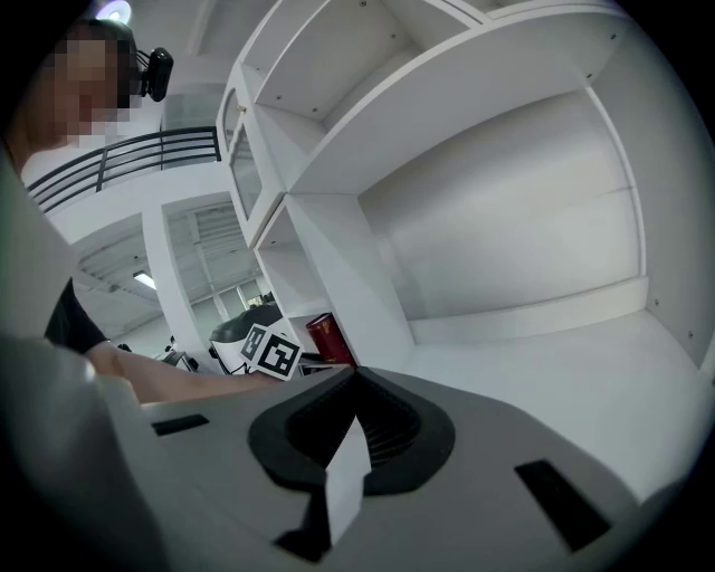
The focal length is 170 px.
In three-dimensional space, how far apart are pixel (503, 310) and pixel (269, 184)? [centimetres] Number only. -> 62.9
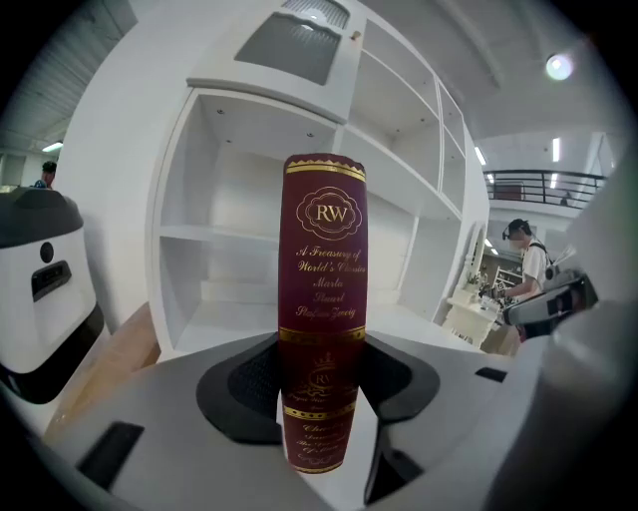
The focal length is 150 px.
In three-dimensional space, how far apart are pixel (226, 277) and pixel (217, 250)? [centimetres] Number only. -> 10.4
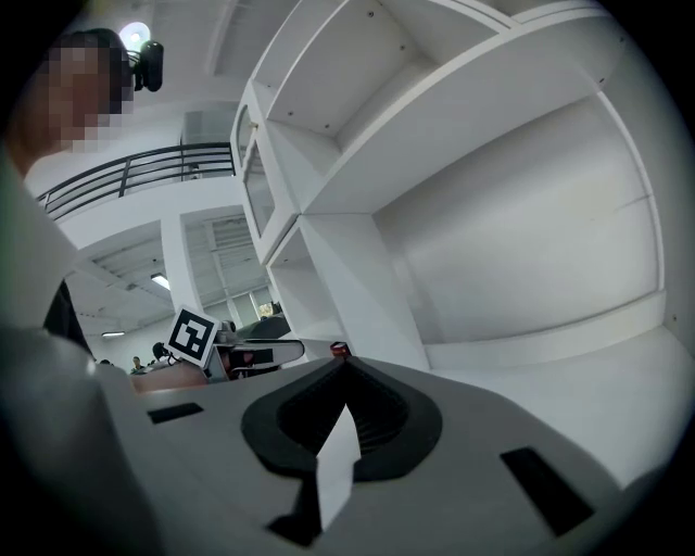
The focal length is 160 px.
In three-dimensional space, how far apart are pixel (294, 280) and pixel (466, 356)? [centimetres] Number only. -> 56.9
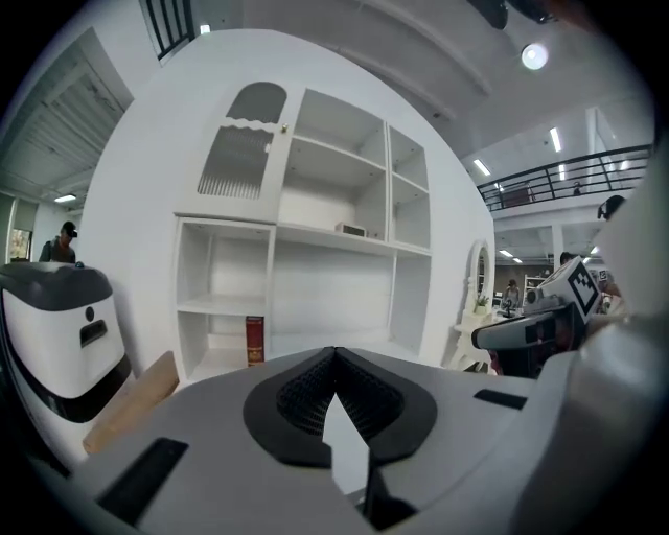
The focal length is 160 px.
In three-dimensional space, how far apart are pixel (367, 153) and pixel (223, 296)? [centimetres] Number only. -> 95.3
